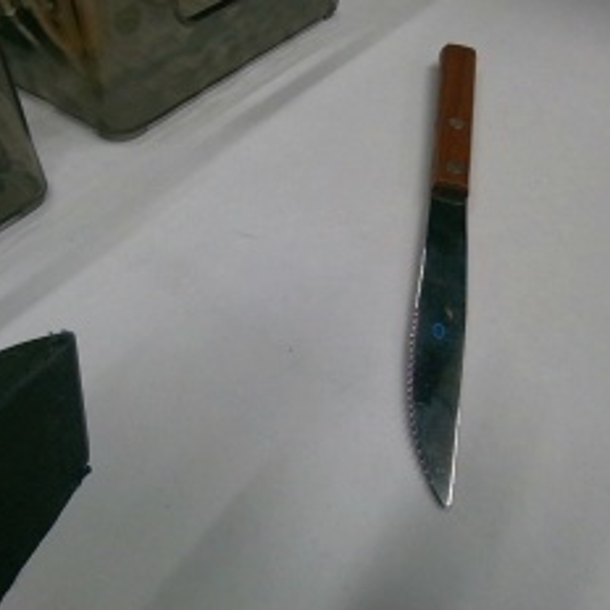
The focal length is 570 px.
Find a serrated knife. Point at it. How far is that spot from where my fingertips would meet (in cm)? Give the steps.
Where the fingertips would meet: pixel (359, 353), depth ~ 11.4 cm
Serrated knife: pixel (443, 282), depth ~ 17.5 cm
Ahead = object depth - fingertip depth = 17.5 - 11.4 = 6.1 cm
Right of the fingertips ~ 3.1 cm
Down from the fingertips ~ -1.8 cm
Straight-line distance = sqrt(ahead**2 + right**2 + down**2) = sqrt(6.1**2 + 3.1**2 + (-1.8)**2) = 7.1 cm
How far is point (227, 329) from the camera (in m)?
0.163
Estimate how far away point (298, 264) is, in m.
0.180
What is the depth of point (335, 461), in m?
0.142
